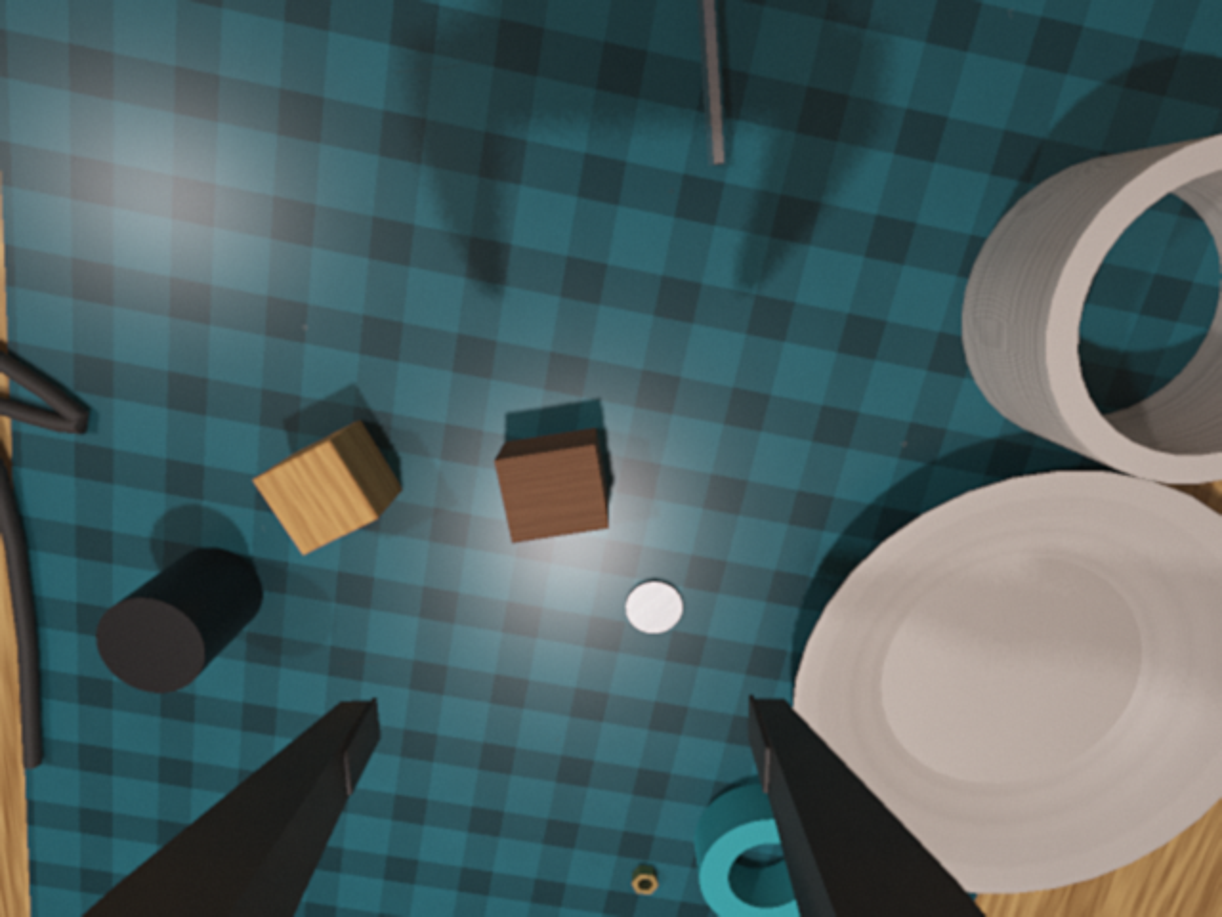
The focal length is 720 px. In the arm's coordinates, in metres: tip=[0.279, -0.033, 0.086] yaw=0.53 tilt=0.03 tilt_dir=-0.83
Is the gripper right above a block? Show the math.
Block: pixel (552, 486)
Spot straight below the gripper: (585, 499)
Error right in the picture ≈ -0.011 m
Error up in the picture ≈ 0.004 m
Picture right, in the arm's axes = (cos(yaw), sin(yaw)) = (cos(0.53), sin(0.53)) = (0.863, 0.506)
Picture up, in the arm's axes = (-sin(yaw), cos(yaw)) = (-0.506, 0.863)
Move = error right · picture right + error up · picture up = -0.011 · (0.863, 0.506) + 0.004 · (-0.506, 0.863) = (-0.012, -0.002) m
Target = tip + move = (0.279, -0.033) + (-0.012, -0.002) = (0.267, -0.035) m
Length of the move = √((-0.012)² + (-0.002)²) = 0.012 m
Lined up (within 0.02 m)? 0.012 < 0.02, so yes
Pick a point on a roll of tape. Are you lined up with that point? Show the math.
Roll of tape: pixel (1045, 304)
Spot straight below the gripper: (585, 499)
Error right in the picture ≈ 0.125 m
Error up in the picture ≈ 0.061 m
Picture right, in the arm's axes = (cos(yaw), sin(yaw)) = (cos(0.53), sin(0.53)) = (0.863, 0.506)
Picture up, in the arm's axes = (-sin(yaw), cos(yaw)) = (-0.506, 0.863)
Move = error right · picture right + error up · picture up = 0.125 · (0.863, 0.506) + 0.061 · (-0.506, 0.863) = (0.077, 0.116) m
Target = tip + move = (0.279, -0.033) + (0.077, 0.116) = (0.356, 0.083) m
Length of the move = √(0.077² + 0.116²) = 0.139 m
Lined up (within 0.02 m)? 0.139 ≥ 0.02, so no
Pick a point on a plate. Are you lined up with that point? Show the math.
Plate: pixel (1032, 677)
Spot straight below the gripper: (585, 499)
Error right in the picture ≈ 0.166 m
Error up in the picture ≈ -0.080 m
Picture right, in the arm's axes = (cos(yaw), sin(yaw)) = (cos(0.53), sin(0.53)) = (0.863, 0.506)
Picture up, in the arm's axes = (-sin(yaw), cos(yaw)) = (-0.506, 0.863)
Move = error right · picture right + error up · picture up = 0.166 · (0.863, 0.506) + (-0.080) · (-0.506, 0.863) = (0.184, 0.015) m
Target = tip + move = (0.279, -0.033) + (0.184, 0.015) = (0.463, -0.018) m
Length of the move = √(0.184² + 0.015²) = 0.185 m
Lined up (within 0.02 m)? 0.185 ≥ 0.02, so no
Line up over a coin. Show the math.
Coin: pixel (653, 606)
Spot straight below the gripper: (585, 499)
Error right in the picture ≈ 0.023 m
Error up in the picture ≈ -0.049 m
Picture right, in the arm's axes = (cos(yaw), sin(yaw)) = (cos(0.53), sin(0.53)) = (0.863, 0.506)
Picture up, in the arm's axes = (-sin(yaw), cos(yaw)) = (-0.506, 0.863)
Move = error right · picture right + error up · picture up = 0.023 · (0.863, 0.506) + (-0.049) · (-0.506, 0.863) = (0.045, -0.031) m
Target = tip + move = (0.279, -0.033) + (0.045, -0.031) = (0.324, -0.064) m
Length of the move = √(0.045² + (-0.031)²) = 0.055 m
Lined up before moving (within 0.02 m)? 0.055 ≥ 0.02, so no
